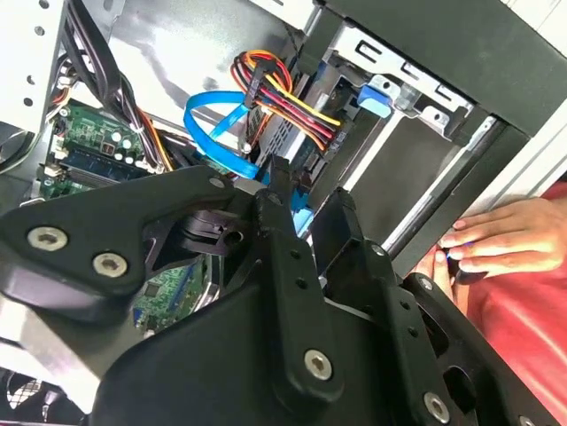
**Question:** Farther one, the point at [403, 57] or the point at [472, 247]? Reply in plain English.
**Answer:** Of the two, the point at [403, 57] and the point at [472, 247], the farther is the point at [472, 247].

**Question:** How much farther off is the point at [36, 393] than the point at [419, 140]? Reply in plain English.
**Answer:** The front-to-back separation from the point at [419, 140] back to the point at [36, 393] is 76mm.

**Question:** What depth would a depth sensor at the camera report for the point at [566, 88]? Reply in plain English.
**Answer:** The point at [566, 88] has a depth from the camera of 171mm.

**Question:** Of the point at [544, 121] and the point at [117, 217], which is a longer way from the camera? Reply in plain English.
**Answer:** Between the point at [117, 217] and the point at [544, 121], the one that lies farther from the camera is the point at [544, 121].

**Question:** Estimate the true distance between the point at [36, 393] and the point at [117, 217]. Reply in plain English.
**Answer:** distance from the point at [36, 393] to the point at [117, 217] is roughly 347mm

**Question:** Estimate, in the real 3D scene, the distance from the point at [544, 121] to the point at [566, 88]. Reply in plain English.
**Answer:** The point at [544, 121] and the point at [566, 88] are 17mm apart.

